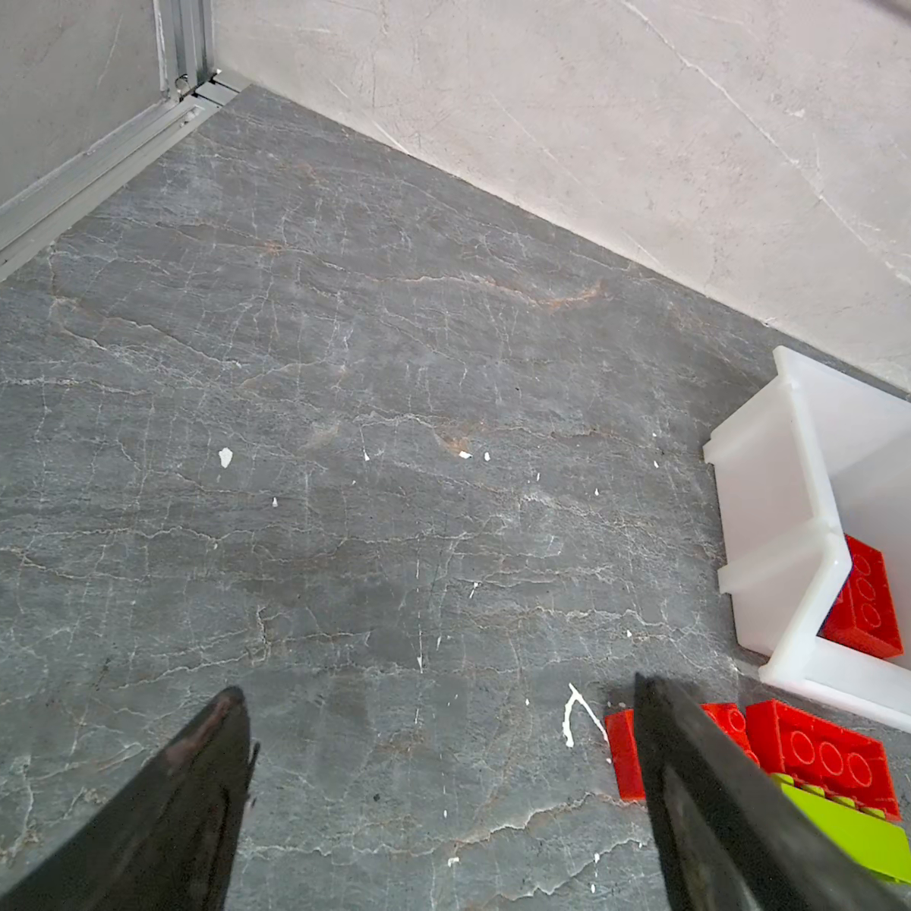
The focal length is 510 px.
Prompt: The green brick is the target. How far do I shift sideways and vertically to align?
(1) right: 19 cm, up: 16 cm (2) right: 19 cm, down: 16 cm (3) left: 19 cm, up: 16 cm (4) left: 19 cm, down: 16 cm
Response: 2

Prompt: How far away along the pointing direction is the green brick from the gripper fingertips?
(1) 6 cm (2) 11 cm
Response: 1

